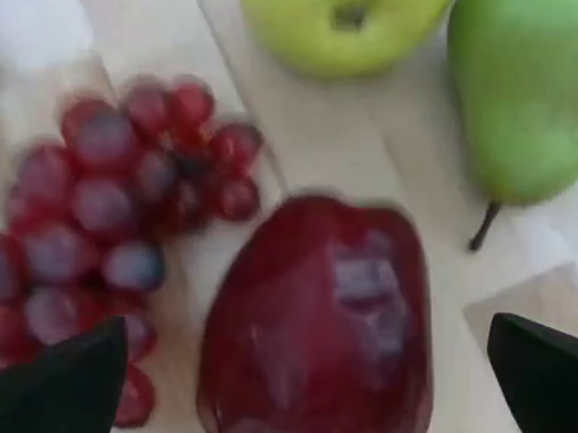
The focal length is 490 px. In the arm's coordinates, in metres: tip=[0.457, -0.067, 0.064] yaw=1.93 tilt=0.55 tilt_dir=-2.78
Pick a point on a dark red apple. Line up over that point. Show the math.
Dark red apple: pixel (318, 353)
Where the gripper would land: (306, 339)
Error right in the picture ≈ 0.002 m
Error up in the picture ≈ -0.003 m
Picture right, in the arm's axes = (cos(yaw), sin(yaw)) = (cos(1.93), sin(1.93)) = (-0.352, 0.936)
Picture up, in the arm's axes = (-sin(yaw), cos(yaw)) = (-0.936, -0.352)
Move = error right * picture right + error up * picture up = 0.002 * (-0.352, 0.936) + (-0.003) * (-0.936, -0.352) = (0.002, 0.003) m
Target = tip + move = (0.457, -0.067) + (0.002, 0.003) = (0.459, -0.064) m
Distance to move = sqrt(0.002^2 + 0.003^2) = 0.004 m
Lined up to begin with (within 0.02 m)? 0.004 < 0.02, so yes
